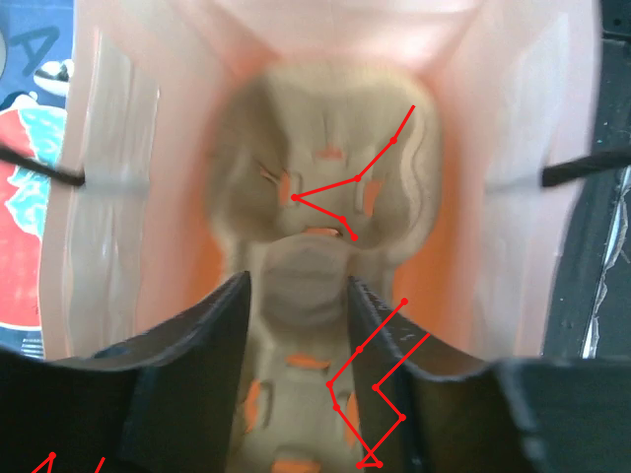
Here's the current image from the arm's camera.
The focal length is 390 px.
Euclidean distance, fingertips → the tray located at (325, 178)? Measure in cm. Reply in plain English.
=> Distance is 8.3cm.
